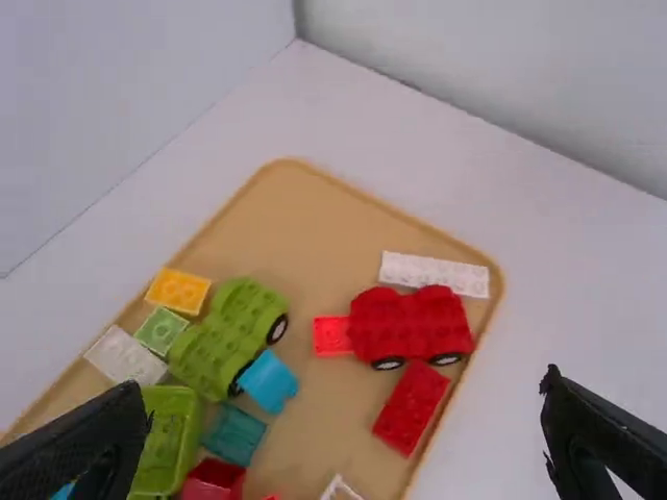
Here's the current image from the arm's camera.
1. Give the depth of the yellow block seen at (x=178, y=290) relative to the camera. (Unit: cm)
33.8 centimetres.
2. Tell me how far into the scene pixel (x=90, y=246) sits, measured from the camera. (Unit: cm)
39.0 centimetres.
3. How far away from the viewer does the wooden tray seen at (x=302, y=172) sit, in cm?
42.8 centimetres.
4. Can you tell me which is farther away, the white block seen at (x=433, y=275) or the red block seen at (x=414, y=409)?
The white block.
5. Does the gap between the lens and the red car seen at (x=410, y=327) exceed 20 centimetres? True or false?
True.
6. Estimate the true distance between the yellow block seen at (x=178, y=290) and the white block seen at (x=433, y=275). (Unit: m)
0.218 metres.
